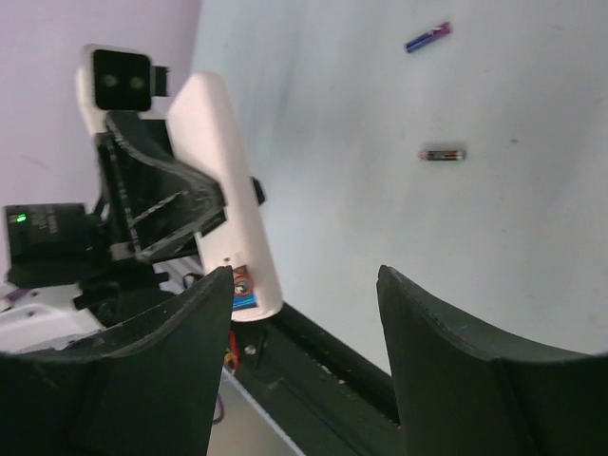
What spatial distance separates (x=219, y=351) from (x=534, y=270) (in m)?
0.266

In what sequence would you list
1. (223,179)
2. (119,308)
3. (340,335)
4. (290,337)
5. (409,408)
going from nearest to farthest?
(409,408) < (223,179) < (119,308) < (340,335) < (290,337)

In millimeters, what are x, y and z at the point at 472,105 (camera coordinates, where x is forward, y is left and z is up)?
(324, -144, 110)

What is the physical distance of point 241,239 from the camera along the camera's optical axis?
7.17 inches

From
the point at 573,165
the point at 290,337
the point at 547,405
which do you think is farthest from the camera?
the point at 290,337

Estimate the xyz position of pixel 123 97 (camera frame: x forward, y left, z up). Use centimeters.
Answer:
(26.6, 13.3, 9.6)

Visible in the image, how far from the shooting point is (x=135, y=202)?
23.2 cm

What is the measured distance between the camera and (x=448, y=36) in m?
0.338

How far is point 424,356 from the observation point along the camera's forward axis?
0.292ft

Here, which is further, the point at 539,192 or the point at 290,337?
the point at 290,337

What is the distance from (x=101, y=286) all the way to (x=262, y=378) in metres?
0.280

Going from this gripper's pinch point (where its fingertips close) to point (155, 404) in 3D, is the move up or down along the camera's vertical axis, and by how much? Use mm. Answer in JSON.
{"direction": "down", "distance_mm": 18}

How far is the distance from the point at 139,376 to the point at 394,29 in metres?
0.406

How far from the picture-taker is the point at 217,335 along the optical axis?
119 mm

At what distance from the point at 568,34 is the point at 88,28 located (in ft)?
2.152

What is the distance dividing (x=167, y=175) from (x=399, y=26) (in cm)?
29.6

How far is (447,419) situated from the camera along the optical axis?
2.93 inches

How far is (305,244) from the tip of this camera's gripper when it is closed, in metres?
0.319

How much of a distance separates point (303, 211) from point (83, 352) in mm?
410

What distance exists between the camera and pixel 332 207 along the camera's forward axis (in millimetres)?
437

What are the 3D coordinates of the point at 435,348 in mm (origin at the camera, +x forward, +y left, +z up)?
(81, -28, -26)

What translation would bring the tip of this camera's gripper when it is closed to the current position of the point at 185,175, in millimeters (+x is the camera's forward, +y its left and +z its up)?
(46, 63, 46)

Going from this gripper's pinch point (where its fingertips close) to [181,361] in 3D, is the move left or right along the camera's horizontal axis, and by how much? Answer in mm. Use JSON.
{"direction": "left", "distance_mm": 29}

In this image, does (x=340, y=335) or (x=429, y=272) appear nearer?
(x=429, y=272)

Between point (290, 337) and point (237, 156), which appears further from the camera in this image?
point (290, 337)

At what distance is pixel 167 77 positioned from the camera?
295 mm

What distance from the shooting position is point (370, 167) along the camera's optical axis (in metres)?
0.399
